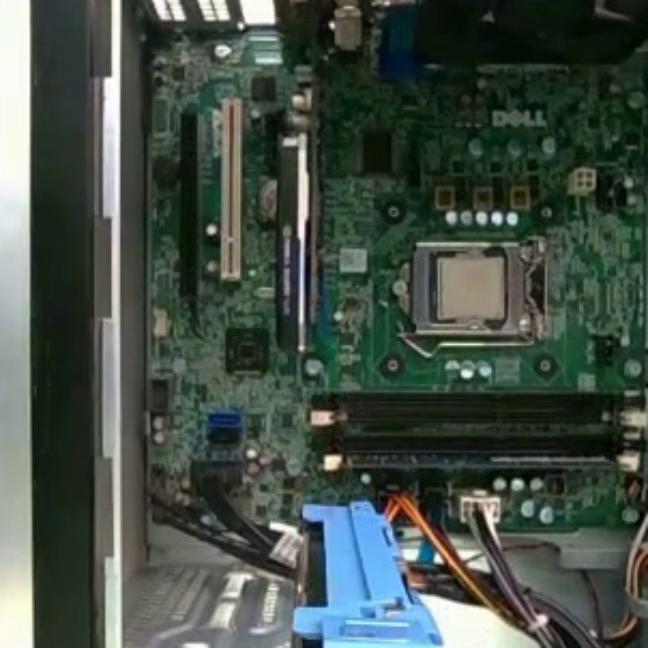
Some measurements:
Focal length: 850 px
Width across the motherboard, please. Answer in cm.
24.5 centimetres
how far away is the motherboard from the camera in this shot
Answer in cm.
41.6 centimetres
